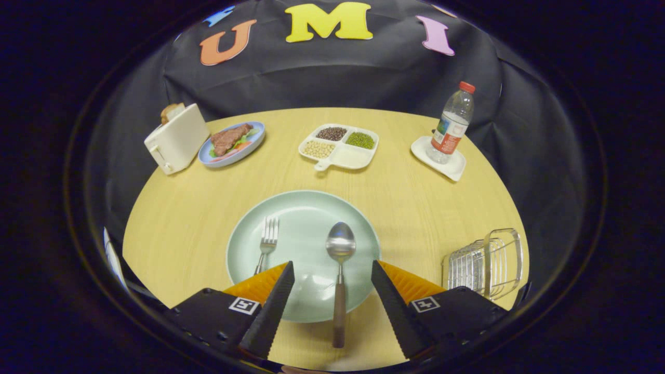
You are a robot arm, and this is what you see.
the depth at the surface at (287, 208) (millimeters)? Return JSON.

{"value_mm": 252}

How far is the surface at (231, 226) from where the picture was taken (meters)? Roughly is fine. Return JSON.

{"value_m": 0.23}

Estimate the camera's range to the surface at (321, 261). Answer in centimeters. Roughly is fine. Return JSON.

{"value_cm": 20}

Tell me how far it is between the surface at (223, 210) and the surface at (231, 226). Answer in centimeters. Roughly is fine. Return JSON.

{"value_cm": 5}

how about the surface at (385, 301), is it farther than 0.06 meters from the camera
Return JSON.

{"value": true}

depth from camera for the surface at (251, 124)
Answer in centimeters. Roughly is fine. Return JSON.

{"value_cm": 43}

